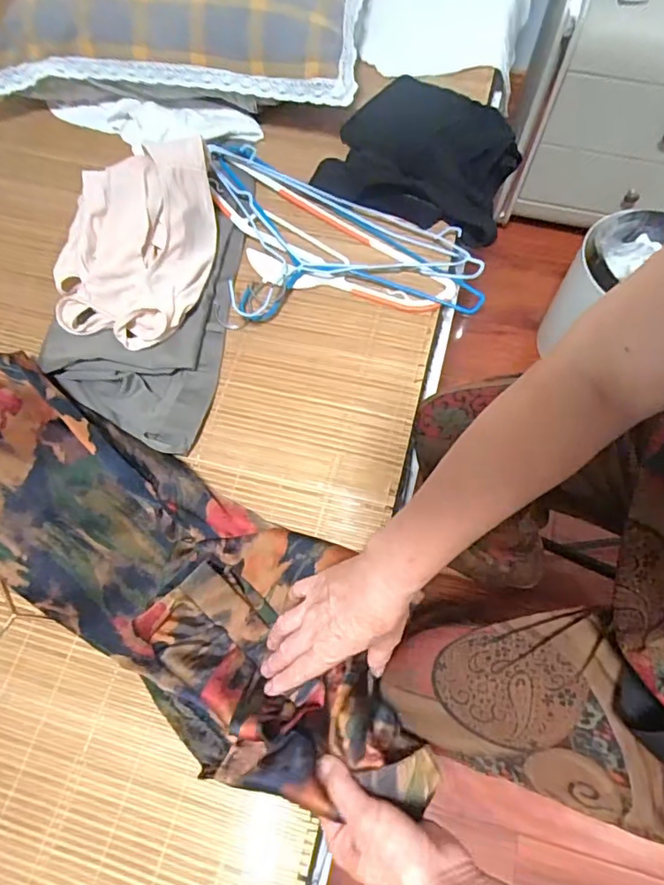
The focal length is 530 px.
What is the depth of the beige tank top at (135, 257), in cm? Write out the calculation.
Edge pixels: (147, 144), (147, 349)
Actual size ≈ 24.3 cm
Apparent size = 349 − 144 = 205 px
Distance from the camera = focal length × actual size / apparent size = 530 × 24.3 / 205 = 62.8 cm
